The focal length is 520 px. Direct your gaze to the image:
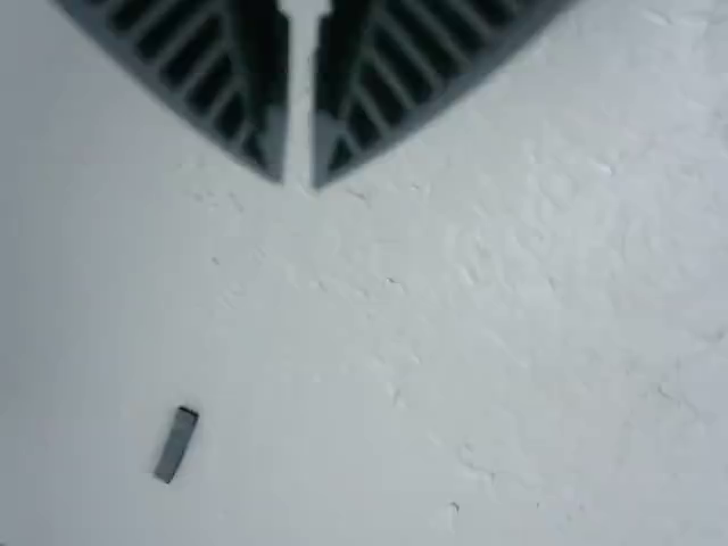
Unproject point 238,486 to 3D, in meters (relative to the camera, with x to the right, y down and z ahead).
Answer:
(-0.068, 0.126, 0.295)

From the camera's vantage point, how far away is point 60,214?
34.5 cm

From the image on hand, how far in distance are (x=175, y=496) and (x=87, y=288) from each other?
0.14 m

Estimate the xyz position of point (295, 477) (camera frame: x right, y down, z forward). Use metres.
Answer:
(-0.035, 0.121, 0.296)

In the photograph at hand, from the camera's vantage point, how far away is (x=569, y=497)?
29.2 cm

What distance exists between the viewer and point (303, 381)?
12.27 inches

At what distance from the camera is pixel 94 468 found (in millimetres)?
298

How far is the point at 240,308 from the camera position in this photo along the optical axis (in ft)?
1.06

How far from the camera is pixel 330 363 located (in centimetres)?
31.5

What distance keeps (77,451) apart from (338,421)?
0.498ft

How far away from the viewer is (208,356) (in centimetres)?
31.6

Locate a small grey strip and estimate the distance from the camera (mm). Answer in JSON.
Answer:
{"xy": [176, 445], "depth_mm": 301}

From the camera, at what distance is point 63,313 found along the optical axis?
0.32 metres

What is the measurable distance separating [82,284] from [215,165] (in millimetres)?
114

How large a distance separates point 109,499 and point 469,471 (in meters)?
0.20
